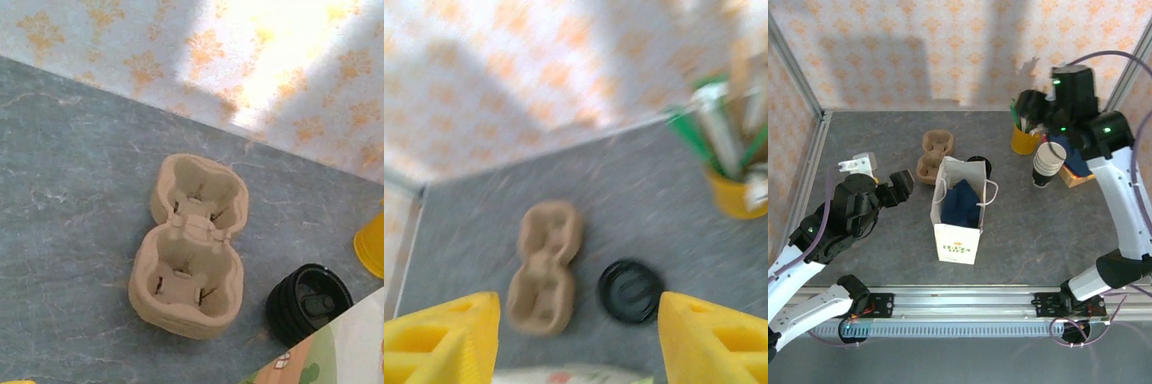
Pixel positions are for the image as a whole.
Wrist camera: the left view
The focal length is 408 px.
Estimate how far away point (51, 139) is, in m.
0.498
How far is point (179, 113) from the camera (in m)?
0.646
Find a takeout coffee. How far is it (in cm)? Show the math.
Position in the image: (309, 302)
Endpoints: (269, 326), (339, 277)
Apparent size = sqrt((339 - 269)^2 + (326 - 277)^2) = 85 px
Real size: about 9.9 cm
Distance = focal length * real size / apparent size = 408 * 9.9 / 85 = 47.5 cm
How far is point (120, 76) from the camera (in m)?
0.598
